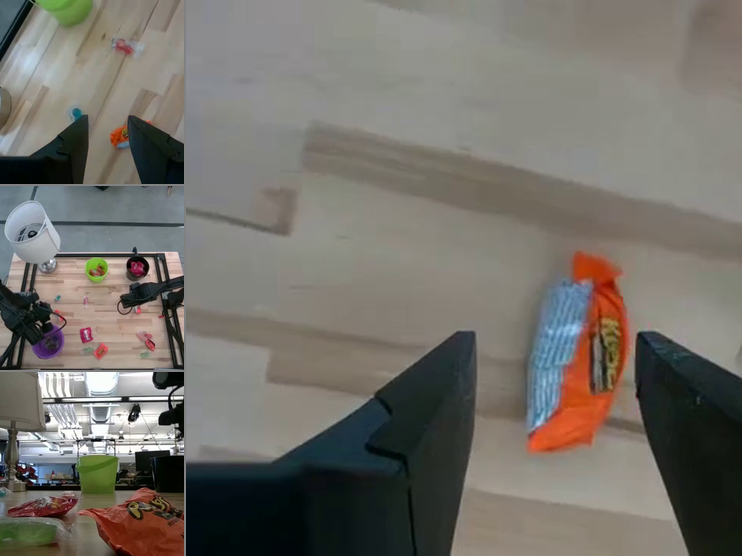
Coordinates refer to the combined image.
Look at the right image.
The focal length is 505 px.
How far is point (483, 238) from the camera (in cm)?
19.2
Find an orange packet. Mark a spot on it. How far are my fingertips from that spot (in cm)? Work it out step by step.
Where the fingertips would meet: pixel (571, 362), depth: about 10.9 cm
Orange packet: pixel (574, 371), depth: about 18.6 cm
Forward = object depth - fingertip depth = 18.6 - 10.9 = 7.7 cm
Right of the fingertips: about 0.9 cm
Down from the fingertips: about 1.7 cm
Distance = sqrt(forward^2 + right^2 + down^2) = sqrt(7.7^2 + 0.9^2 + 1.7^2) = 7.9 cm
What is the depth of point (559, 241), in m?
0.194
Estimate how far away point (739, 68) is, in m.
0.190
